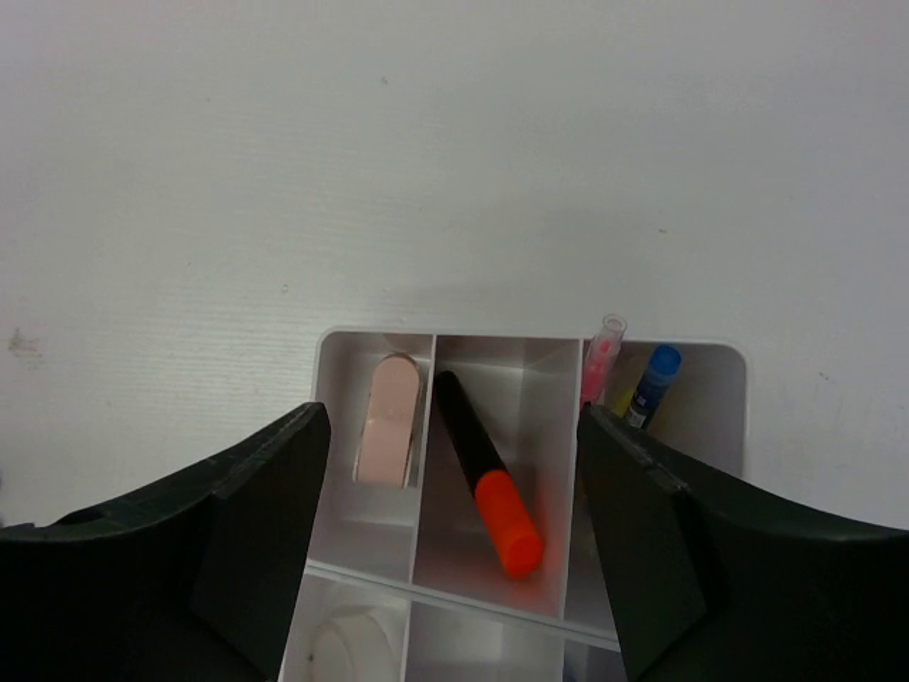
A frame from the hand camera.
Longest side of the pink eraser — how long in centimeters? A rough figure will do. 6 cm
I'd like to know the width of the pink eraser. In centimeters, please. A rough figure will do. 2 cm
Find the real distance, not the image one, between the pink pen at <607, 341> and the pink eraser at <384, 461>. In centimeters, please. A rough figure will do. 12 cm
